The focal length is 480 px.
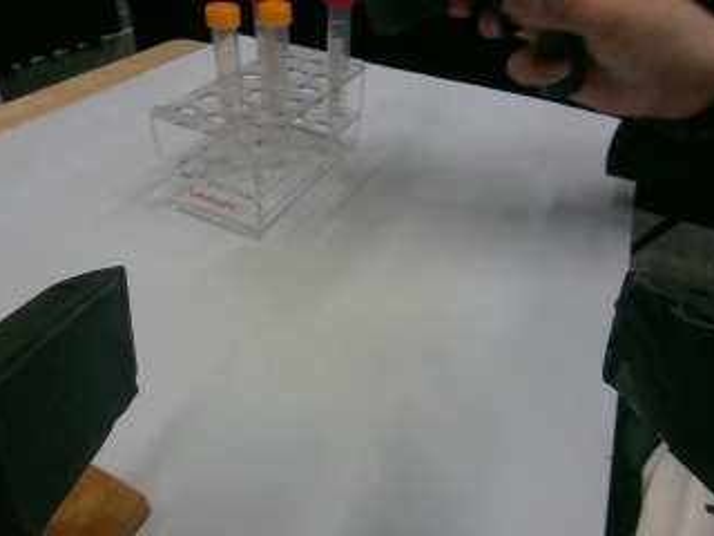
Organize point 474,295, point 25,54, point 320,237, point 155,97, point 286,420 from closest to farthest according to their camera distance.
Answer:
point 286,420 < point 474,295 < point 320,237 < point 155,97 < point 25,54

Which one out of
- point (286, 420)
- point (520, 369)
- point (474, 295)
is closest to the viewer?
point (286, 420)

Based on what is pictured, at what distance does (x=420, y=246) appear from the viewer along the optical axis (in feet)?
1.079

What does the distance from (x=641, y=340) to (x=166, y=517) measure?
181 mm

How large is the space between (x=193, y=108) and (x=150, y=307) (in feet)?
0.438

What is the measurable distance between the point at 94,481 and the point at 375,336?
0.149 m

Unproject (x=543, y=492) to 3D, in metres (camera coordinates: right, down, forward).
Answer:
(0.078, 0.095, 0.209)

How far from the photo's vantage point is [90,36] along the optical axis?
7.165 feet

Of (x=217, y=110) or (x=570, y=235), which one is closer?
(x=217, y=110)

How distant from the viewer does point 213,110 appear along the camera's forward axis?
304mm

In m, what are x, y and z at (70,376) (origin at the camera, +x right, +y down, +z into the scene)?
(-0.041, 0.015, 0.066)

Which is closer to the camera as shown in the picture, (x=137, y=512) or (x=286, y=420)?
(x=137, y=512)

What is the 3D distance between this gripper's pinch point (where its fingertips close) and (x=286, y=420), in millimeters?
131

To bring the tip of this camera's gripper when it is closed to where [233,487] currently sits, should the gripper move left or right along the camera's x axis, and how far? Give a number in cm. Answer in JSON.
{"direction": "left", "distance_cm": 5.4}

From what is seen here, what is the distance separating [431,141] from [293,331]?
10.03 inches

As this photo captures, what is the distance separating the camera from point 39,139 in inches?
15.48

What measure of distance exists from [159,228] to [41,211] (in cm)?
8.8

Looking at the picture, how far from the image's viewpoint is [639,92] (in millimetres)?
291

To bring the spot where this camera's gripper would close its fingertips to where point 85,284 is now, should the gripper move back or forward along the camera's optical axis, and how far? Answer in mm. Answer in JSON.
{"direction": "back", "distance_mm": 39}

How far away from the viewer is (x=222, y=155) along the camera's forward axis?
1.112 ft

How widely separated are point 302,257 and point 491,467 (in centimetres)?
16.3

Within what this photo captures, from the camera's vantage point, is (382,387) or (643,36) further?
(643,36)

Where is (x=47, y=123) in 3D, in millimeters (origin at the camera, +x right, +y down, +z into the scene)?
(-279, -130, 414)

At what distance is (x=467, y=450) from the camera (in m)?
0.220

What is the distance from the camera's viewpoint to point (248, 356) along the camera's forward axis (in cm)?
24.8

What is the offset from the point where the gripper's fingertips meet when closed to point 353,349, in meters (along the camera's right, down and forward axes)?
(-0.004, 0.037, 0.145)

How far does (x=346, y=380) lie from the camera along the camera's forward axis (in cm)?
24.2
